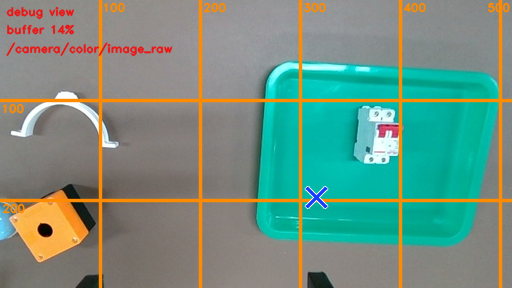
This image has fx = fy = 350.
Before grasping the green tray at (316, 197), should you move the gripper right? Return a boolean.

True

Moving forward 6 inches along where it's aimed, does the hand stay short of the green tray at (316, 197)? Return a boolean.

True

